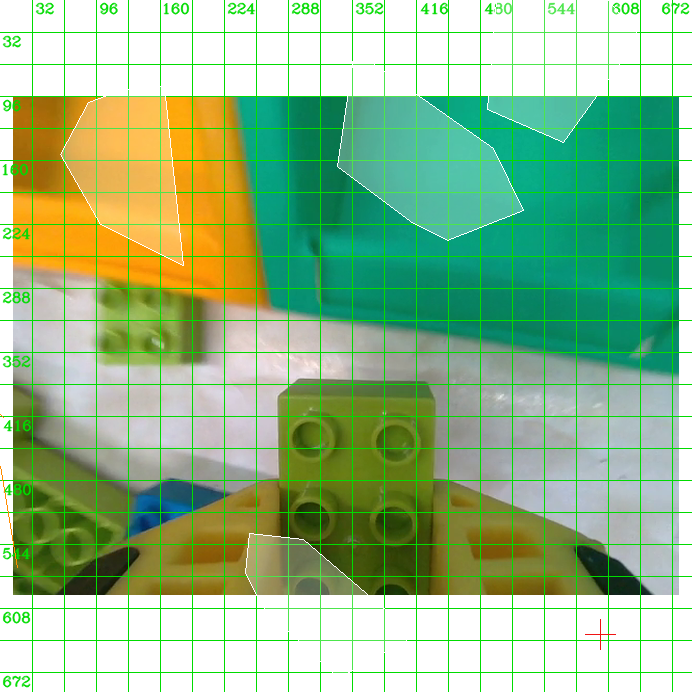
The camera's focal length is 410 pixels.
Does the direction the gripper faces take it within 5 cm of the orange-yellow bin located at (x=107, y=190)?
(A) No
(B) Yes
(A) No
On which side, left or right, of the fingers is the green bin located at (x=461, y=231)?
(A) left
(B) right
(B) right
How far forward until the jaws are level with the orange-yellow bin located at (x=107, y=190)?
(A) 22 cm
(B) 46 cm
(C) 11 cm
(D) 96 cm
(C) 11 cm
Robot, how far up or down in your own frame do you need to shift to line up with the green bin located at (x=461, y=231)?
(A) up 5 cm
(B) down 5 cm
(A) up 5 cm
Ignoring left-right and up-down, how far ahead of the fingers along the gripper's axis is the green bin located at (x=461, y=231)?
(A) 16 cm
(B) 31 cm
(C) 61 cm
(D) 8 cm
(D) 8 cm
